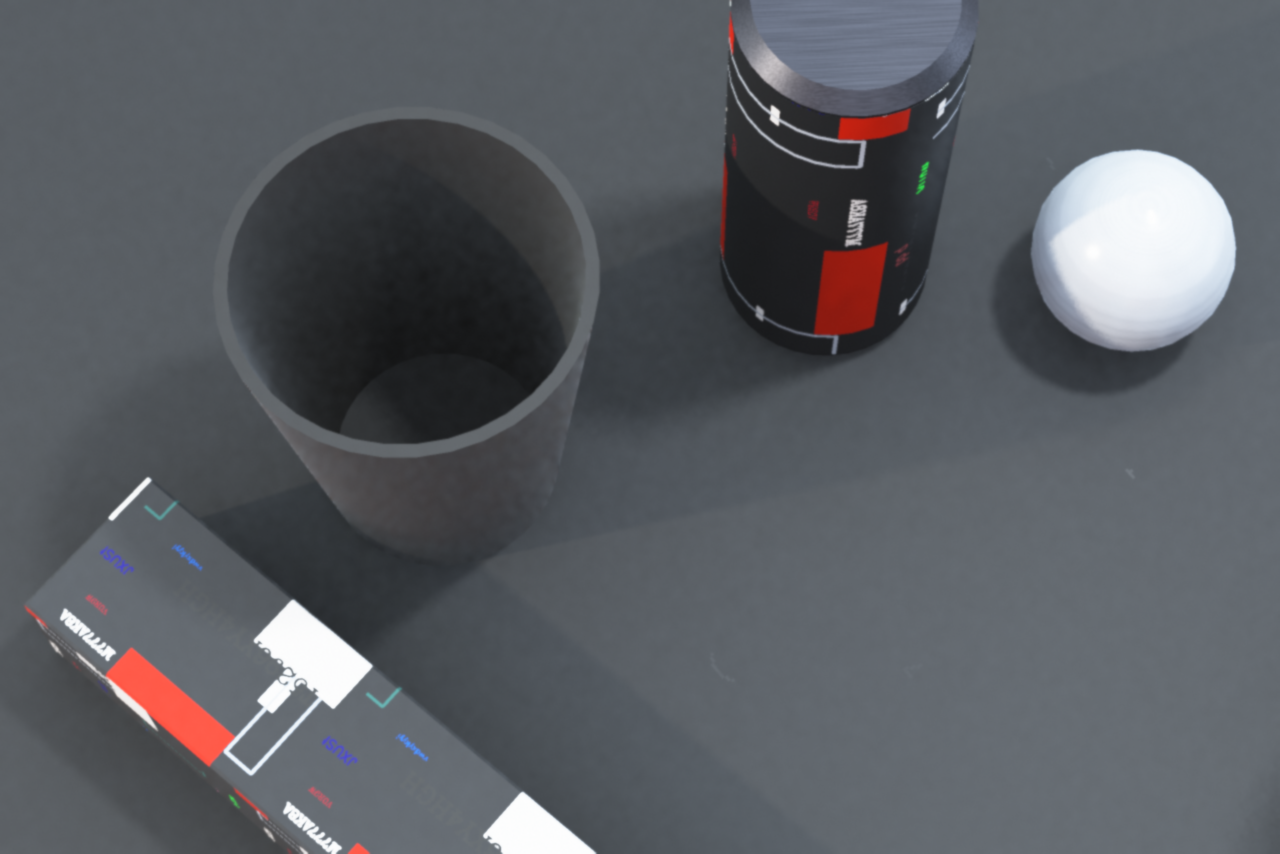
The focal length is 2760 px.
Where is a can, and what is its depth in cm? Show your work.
Position in the image: (837, 162)
Opposite edges: (724, 170), (945, 179)
Size in the image = √((945 − 724)² + (179 − 170)²) = 221 px
Physical size ≈ 5.1 cm
Depth = focal length × physical size ÷ size in the image = 2760 × 5.1 ÷ 221 = 63.7 cm
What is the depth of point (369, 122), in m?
0.608
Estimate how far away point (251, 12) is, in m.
0.739
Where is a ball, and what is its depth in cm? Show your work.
Position in the image: (1133, 250)
Opposite edges: (1038, 218), (1228, 282)
Size in the image = √((1228 − 1038)² + (282 − 218)²) = 200 px
Physical size ≈ 4.8 cm
Depth = focal length × physical size ÷ size in the image = 2760 × 4.8 ÷ 200 = 66.2 cm
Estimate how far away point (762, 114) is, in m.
0.596
